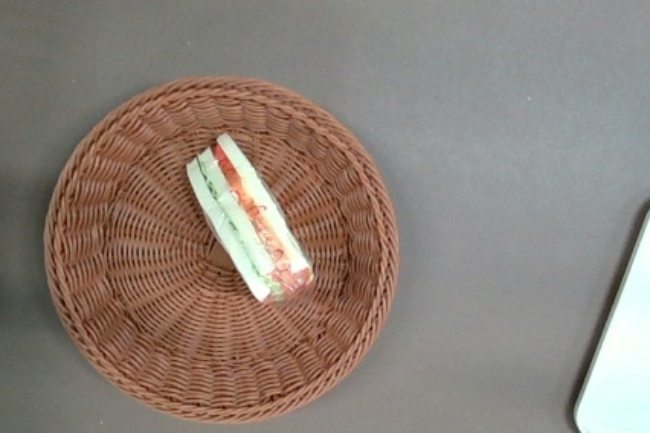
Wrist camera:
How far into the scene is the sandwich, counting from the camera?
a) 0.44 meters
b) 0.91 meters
a

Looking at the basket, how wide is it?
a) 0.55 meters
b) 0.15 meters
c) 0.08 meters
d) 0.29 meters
d

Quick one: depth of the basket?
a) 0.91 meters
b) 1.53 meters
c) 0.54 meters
c

